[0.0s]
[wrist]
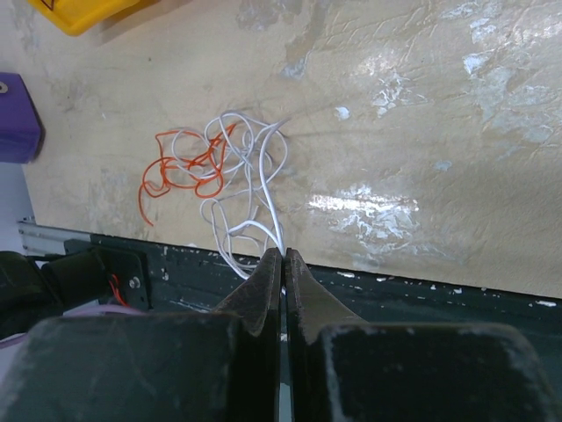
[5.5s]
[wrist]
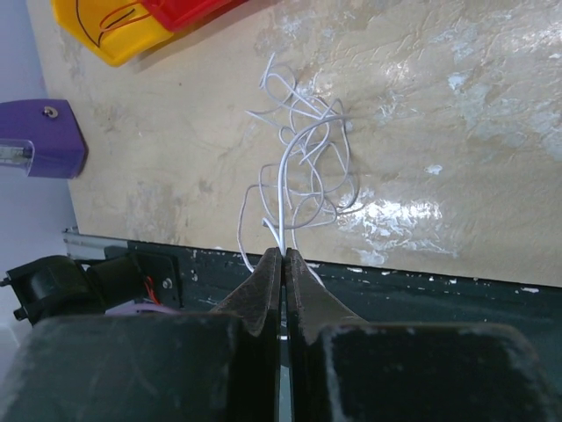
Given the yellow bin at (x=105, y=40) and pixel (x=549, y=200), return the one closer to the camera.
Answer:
pixel (x=549, y=200)
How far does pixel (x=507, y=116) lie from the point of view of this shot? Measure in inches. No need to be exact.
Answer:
8
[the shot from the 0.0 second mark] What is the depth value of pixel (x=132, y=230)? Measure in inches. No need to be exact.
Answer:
16
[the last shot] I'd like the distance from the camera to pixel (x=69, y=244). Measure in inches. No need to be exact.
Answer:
27
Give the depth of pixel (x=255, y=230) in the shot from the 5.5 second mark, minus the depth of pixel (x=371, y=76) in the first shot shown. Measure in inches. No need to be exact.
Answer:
5
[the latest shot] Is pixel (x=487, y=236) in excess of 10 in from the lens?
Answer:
Nope.
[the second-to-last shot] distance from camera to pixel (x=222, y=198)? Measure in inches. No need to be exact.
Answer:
12
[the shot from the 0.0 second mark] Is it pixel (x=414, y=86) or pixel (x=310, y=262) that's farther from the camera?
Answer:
pixel (x=310, y=262)
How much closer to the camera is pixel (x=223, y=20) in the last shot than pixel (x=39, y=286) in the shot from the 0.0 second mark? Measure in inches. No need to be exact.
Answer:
2
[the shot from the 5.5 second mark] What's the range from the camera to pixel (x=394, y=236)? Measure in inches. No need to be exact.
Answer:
10
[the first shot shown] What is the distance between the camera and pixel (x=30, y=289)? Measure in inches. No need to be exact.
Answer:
14
